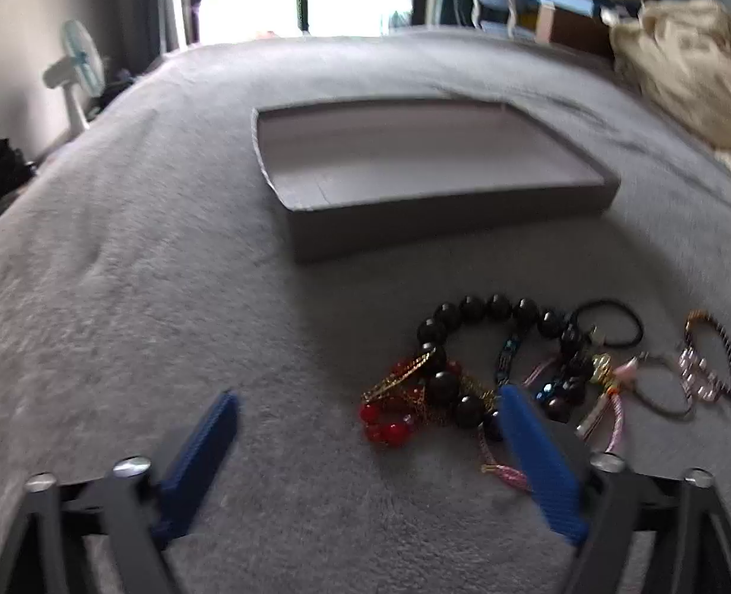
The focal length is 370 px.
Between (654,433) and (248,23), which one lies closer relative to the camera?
(654,433)

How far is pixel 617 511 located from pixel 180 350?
183 millimetres

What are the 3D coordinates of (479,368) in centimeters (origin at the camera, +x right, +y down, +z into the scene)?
(5.4, 3.4, 16.7)

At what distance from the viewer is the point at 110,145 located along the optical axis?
13.29 inches

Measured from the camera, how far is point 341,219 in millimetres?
202

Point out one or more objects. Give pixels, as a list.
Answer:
- large black bead bracelet (489,352)

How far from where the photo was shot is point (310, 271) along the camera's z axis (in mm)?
209

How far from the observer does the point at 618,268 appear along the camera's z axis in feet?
0.748

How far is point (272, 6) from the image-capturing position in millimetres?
2005

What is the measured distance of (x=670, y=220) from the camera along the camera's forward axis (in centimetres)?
28.6

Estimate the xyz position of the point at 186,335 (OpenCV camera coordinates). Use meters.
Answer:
(-0.092, 0.020, 0.171)

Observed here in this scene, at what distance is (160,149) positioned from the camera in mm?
326

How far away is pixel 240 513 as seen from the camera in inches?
4.42

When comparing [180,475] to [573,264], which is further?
[573,264]

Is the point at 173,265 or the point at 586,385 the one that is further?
the point at 173,265

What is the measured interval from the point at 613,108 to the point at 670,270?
24.12 inches

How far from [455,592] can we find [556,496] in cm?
6.2

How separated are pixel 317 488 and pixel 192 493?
6.2cm
